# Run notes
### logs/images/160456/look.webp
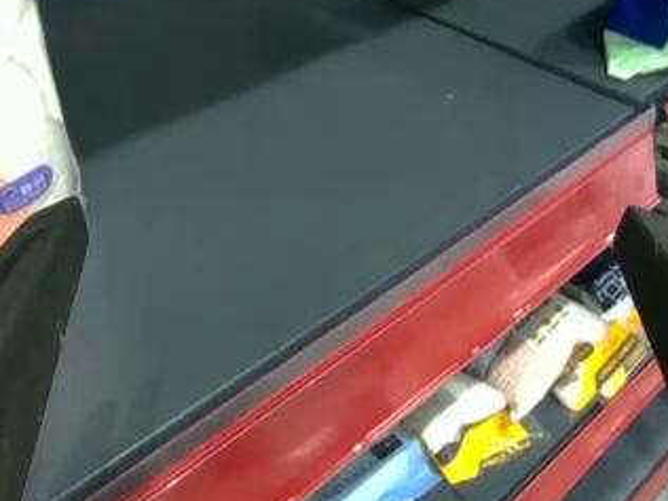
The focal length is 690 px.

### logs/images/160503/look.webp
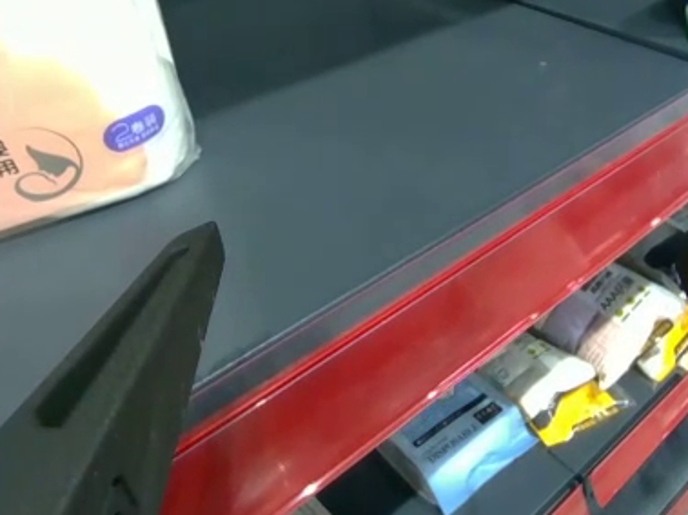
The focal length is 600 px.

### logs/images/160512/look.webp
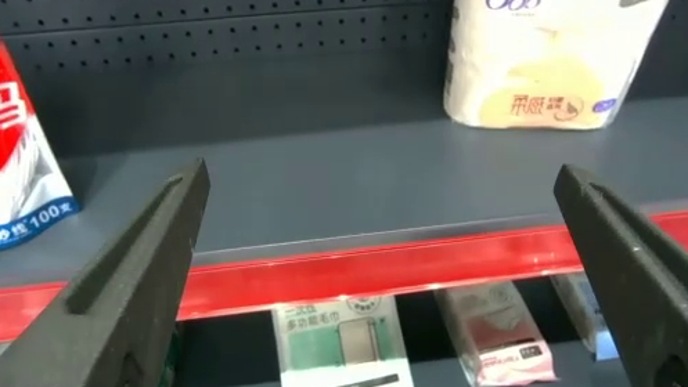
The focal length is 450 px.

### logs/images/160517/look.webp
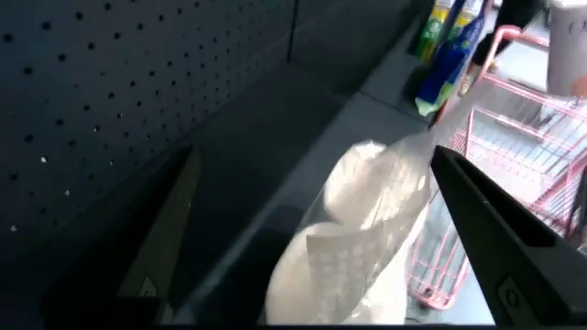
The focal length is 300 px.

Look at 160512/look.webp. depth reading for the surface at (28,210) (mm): 338
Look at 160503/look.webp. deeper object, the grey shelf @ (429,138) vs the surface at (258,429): grey shelf @ (429,138)
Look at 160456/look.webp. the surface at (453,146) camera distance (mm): 312
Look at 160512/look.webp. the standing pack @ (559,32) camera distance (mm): 342
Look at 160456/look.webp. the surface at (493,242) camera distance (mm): 277
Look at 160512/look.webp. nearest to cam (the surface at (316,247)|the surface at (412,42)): surface at (316,247)
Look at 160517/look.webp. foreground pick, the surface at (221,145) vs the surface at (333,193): surface at (333,193)
